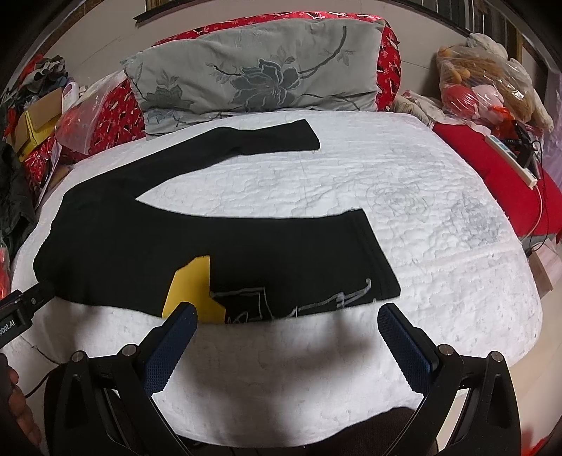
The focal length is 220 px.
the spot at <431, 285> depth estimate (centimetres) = 17
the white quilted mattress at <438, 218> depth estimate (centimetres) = 21
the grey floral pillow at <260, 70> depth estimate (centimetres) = 36
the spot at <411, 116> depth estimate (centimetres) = 44
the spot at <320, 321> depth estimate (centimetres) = 16
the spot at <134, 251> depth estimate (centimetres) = 20
